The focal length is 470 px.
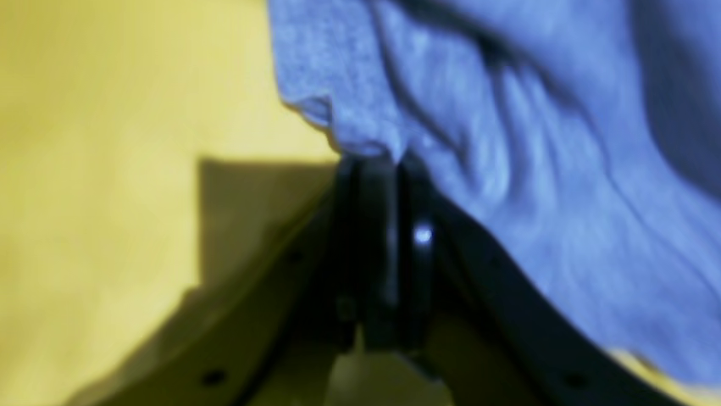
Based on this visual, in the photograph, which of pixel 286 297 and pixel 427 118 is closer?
pixel 286 297

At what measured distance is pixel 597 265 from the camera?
133 mm

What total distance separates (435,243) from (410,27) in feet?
0.189

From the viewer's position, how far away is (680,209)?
0.138 meters

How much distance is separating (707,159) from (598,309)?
0.059 meters

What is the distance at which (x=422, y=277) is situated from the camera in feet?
0.297

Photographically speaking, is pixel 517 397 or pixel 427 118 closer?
pixel 517 397

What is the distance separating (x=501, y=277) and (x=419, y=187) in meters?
0.027

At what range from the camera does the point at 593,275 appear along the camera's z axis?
5.25 inches

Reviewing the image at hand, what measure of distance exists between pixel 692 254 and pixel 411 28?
0.114 metres

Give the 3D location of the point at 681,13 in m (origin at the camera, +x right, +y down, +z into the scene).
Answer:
(0.089, -0.053, 0.124)

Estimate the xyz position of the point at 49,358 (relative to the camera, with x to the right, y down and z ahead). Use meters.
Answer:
(-0.080, 0.040, 0.123)

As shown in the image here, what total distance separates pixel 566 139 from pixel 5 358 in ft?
0.520

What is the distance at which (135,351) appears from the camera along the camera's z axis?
12.8 cm

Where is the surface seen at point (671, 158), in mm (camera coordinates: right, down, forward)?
(96, -14, 138)

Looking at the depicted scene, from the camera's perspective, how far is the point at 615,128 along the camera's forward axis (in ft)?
0.440

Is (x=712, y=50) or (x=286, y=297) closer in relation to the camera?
(x=286, y=297)

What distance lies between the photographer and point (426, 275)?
9.0cm

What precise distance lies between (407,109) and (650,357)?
11.5 cm

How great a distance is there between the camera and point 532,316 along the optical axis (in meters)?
0.068

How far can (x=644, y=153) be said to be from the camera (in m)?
0.137
